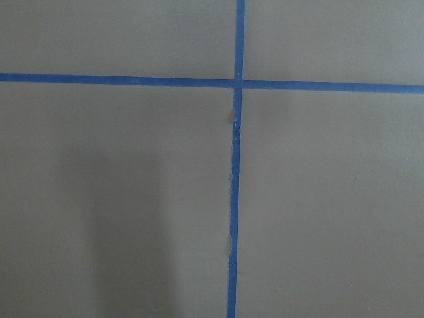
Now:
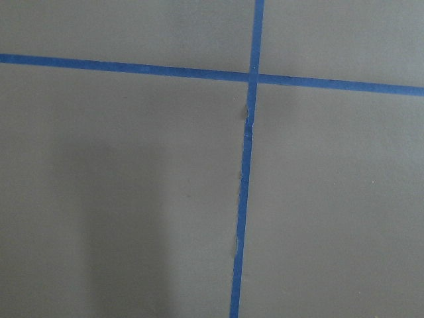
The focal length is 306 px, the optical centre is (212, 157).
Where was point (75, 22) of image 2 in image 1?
[67, 40]
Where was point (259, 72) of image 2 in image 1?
[243, 78]
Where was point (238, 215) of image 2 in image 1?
[230, 215]
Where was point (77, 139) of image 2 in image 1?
[74, 150]
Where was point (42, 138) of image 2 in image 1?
[40, 151]
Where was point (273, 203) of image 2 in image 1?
[264, 202]
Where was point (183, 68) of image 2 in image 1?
[171, 78]
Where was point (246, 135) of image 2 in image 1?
[234, 138]
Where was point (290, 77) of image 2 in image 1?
[273, 82]
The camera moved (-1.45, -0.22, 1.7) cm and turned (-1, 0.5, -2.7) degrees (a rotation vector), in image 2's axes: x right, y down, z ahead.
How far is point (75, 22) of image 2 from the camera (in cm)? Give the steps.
Match in image 1: (67, 40)
Lens distortion: small
Corrected for the turn = (67, 40) rotated by (1, -0.5, 2.7) degrees = (69, 26)
Disparity in x = 69 - 75 = -6 px, too small to triangulate
Depth ≈ 33.6 cm
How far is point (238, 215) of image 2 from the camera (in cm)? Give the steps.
Match in image 1: (230, 215)
Lens distortion: small
Corrected for the turn = (230, 215) rotated by (1, -0.5, 2.7) degrees = (225, 210)
Disparity in x = 225 - 238 = -13 px
Pixels from centre = 225 - 212 = 13 px
Depth = (focal length · move right - pixels from centre · move ahead) / disparity = (306 · (-1.45) - 13 · 1.7) / (-13) = (-443.7 - 22.1) / (-13) = -465.8 / (-13) = 35.8 cm
